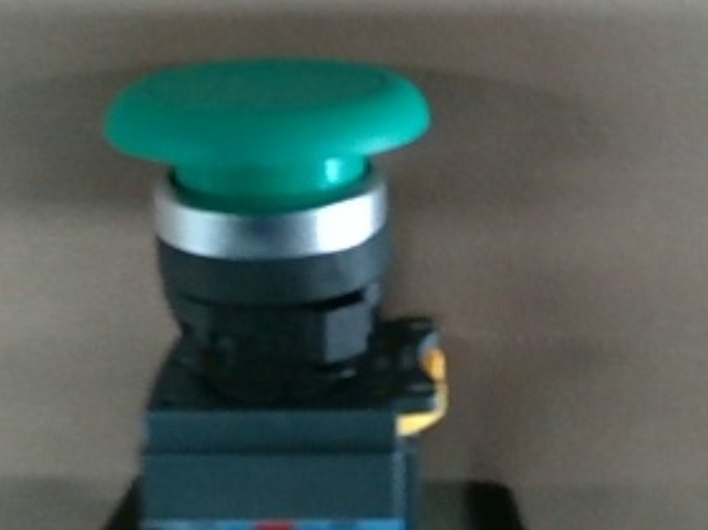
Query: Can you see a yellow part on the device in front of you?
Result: Yes, on its right side.
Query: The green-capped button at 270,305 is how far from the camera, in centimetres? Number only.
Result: 11.7
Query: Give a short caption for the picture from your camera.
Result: A green mushroom-head push button against a plain brownish background.
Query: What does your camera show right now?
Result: A push button with a wide green mushroom-shaped cap, a silver ring and a black body stands in front of a plain brownish-grey background.
